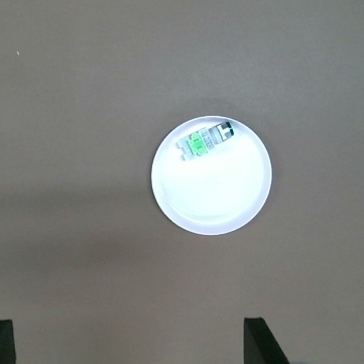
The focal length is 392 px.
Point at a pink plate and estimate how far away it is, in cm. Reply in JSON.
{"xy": [218, 197], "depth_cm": 61.7}
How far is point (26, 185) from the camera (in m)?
0.627
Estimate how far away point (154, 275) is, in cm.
64.1
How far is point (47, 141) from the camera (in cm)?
61.6
